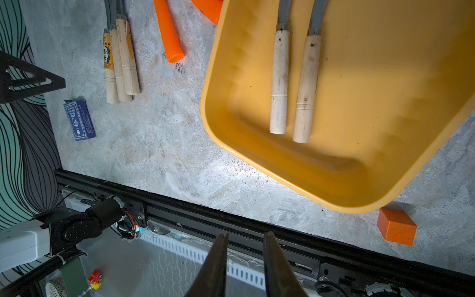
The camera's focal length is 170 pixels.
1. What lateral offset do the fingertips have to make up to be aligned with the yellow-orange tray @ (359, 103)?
Right: 15.5 cm
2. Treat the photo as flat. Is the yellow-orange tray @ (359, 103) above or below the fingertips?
Above
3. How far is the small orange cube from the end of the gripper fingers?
23.9 cm
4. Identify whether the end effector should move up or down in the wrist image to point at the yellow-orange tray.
Up
